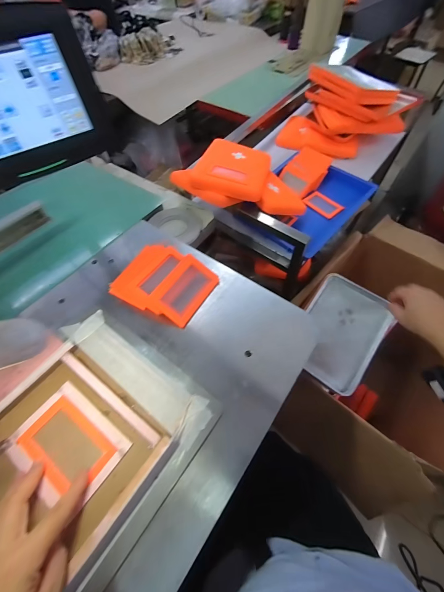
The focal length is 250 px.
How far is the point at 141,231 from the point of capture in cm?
51.3

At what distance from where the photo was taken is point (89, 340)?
370mm

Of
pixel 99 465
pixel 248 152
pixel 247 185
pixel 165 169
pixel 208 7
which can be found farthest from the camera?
pixel 208 7

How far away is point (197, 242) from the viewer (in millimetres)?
638

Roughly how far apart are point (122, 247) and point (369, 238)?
746mm

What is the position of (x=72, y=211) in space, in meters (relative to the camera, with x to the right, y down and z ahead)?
(-0.350, -0.198, 0.593)

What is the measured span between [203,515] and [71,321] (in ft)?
0.998

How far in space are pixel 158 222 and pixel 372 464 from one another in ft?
2.415

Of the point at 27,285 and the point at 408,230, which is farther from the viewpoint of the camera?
the point at 408,230

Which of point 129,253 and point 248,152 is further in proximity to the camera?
point 248,152

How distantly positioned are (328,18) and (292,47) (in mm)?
274

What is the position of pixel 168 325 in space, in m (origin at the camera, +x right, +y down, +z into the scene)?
(-0.081, 0.045, 0.385)

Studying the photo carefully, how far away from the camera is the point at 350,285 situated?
0.650m

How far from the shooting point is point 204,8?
1429 mm

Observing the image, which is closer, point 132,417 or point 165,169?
point 132,417

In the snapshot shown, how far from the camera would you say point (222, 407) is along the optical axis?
0.321 metres

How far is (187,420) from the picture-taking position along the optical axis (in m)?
0.311

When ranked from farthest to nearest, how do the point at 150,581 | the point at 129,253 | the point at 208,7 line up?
the point at 208,7, the point at 129,253, the point at 150,581

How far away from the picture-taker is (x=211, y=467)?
0.290 metres

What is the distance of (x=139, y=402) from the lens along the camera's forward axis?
32.1 cm

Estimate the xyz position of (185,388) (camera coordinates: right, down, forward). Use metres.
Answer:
(-0.048, 0.122, 0.332)

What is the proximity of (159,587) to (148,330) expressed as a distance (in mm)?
269

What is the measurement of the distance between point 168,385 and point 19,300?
362 millimetres
